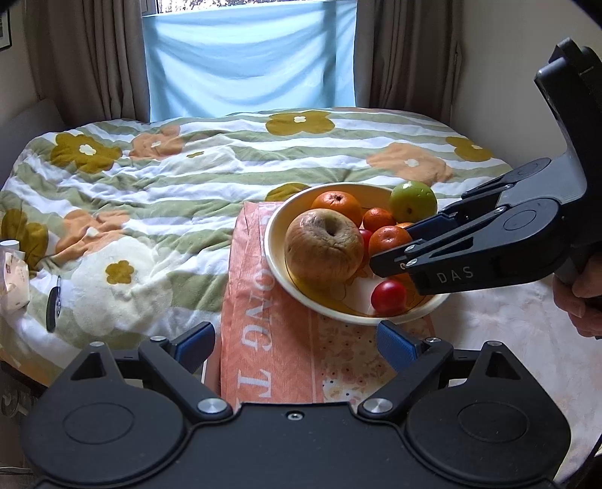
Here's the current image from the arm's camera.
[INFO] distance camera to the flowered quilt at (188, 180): 77 centimetres
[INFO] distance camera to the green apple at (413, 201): 26 centimetres
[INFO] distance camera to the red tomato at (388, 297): 22 centimetres
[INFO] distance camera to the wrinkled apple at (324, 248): 22 centimetres
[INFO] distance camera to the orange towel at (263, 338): 23 centimetres
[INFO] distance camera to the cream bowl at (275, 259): 26 centimetres
